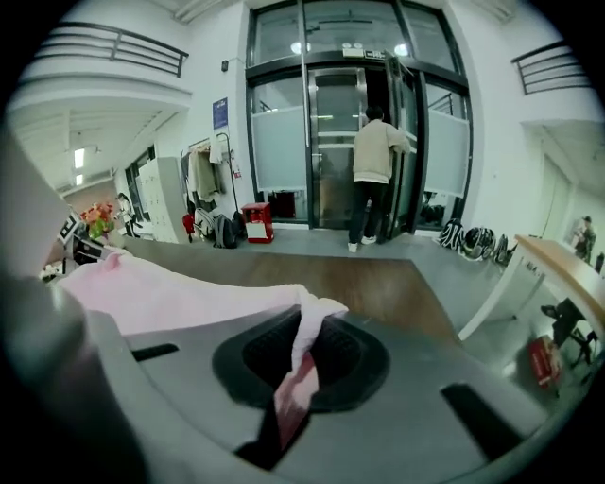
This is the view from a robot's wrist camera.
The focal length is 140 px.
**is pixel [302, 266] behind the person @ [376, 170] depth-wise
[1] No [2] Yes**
1

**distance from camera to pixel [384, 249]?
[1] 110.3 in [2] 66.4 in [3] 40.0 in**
2

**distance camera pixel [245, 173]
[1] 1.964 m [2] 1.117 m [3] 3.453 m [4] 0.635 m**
1

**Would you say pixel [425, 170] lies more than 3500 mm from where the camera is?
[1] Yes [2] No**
2

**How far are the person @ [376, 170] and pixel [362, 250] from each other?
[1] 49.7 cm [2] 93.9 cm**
2

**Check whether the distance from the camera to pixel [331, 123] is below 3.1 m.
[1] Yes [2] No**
1

